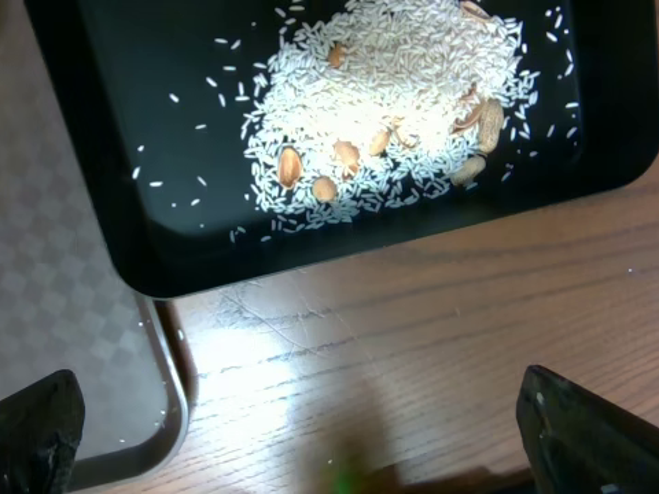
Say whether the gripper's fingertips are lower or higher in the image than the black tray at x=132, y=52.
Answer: lower
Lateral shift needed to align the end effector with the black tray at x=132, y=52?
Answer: left 8.4 cm
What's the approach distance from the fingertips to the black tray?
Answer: 18.0 cm
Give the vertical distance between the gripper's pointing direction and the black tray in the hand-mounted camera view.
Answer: up 6.6 cm
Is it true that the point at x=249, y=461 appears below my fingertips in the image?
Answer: yes
